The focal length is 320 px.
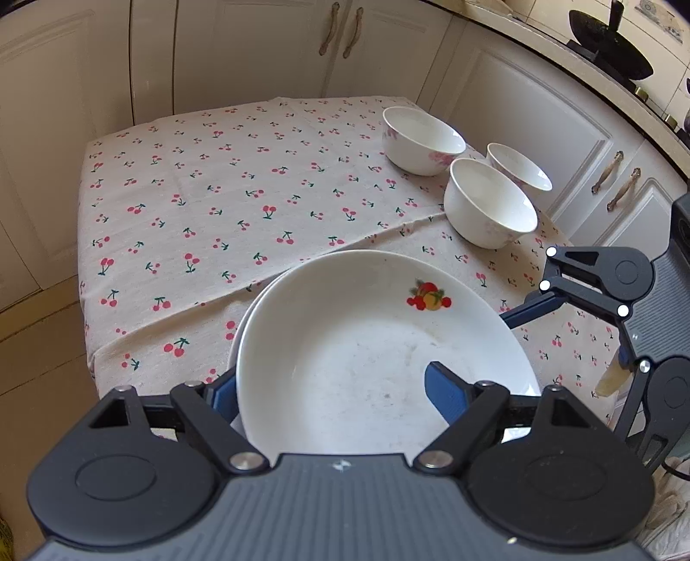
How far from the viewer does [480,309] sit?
203 mm

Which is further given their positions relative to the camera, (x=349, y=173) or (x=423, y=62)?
(x=423, y=62)

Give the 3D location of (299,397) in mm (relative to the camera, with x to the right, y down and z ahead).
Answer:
(-20, 49, 142)

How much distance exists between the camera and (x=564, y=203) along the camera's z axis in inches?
26.61

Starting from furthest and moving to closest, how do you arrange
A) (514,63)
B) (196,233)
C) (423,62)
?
(423,62) → (514,63) → (196,233)

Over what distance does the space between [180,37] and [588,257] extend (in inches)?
26.75

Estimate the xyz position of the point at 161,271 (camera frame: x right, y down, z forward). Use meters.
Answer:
(-0.137, -0.014, 0.217)

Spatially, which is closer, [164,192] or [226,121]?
[164,192]

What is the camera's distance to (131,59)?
369mm

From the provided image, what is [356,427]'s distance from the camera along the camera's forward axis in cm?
14.5

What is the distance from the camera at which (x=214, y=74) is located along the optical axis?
1.660 ft

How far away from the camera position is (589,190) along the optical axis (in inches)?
23.66

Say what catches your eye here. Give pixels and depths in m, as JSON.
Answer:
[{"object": "tabletop", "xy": [215, 194], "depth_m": 0.275}]

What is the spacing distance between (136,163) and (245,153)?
0.12m

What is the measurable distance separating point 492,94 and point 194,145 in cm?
80.4

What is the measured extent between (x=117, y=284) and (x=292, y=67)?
0.64 metres

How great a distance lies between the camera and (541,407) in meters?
0.08

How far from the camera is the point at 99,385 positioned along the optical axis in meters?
0.16
